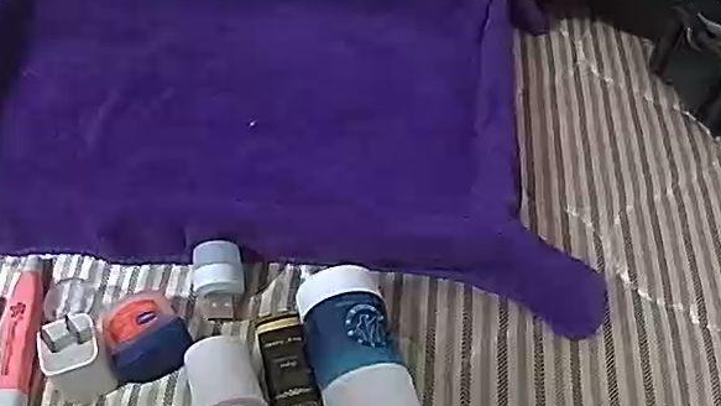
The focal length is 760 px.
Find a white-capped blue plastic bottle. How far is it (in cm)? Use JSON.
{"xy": [371, 402], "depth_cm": 27.8}
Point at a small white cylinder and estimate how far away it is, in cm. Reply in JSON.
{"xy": [228, 402], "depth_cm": 28.2}
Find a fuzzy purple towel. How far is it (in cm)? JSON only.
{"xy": [296, 107], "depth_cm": 41.5}
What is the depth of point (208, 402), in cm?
28.2
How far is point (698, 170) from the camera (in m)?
0.403
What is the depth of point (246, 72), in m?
0.434
